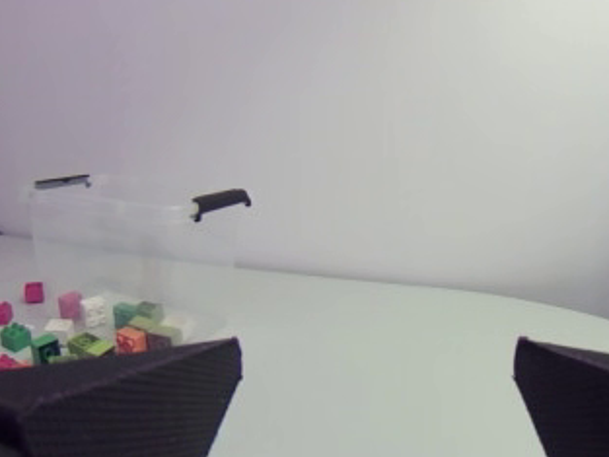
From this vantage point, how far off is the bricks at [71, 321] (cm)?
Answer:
Roughly 48.8 cm.
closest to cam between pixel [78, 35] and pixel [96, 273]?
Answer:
That would be pixel [96, 273].
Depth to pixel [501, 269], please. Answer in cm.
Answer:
Pixel [501, 269] sits about 77.0 cm away.
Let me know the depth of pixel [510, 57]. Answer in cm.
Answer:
About 69.0 cm.
